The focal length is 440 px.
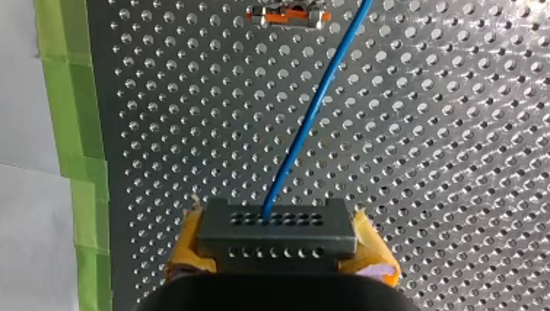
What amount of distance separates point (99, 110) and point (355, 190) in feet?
0.829

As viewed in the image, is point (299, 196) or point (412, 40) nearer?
point (412, 40)

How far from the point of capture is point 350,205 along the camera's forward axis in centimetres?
41.8

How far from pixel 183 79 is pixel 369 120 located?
0.558ft

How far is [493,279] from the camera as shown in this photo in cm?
42.5

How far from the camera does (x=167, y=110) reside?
16.04 inches

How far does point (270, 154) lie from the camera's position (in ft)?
1.341

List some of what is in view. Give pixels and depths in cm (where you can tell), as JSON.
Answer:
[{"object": "connector", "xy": [276, 229]}, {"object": "clip", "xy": [289, 15], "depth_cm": 20.8}]

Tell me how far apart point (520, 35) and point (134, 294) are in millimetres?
455

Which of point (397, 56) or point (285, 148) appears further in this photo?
point (285, 148)

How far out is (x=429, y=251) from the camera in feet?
1.390

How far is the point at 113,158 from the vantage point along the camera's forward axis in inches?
17.09

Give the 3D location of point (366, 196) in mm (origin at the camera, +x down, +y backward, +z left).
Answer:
(38, -412, -86)

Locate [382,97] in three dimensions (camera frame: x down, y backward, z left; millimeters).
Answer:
(-50, -375, -92)

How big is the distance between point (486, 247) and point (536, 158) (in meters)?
0.094

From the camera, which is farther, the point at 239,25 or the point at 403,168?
the point at 403,168

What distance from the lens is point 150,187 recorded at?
0.441 metres

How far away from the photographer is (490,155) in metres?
0.382
